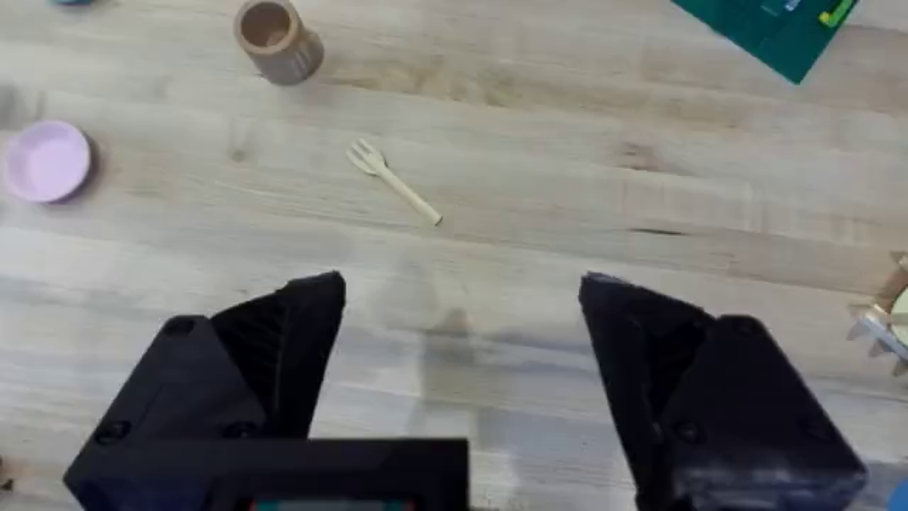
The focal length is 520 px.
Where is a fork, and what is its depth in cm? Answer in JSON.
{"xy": [363, 155], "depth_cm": 49.7}
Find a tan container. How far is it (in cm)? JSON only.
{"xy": [285, 50], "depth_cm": 45.8}
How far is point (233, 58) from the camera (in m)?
0.514
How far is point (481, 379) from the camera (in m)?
0.467
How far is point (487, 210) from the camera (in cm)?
49.1
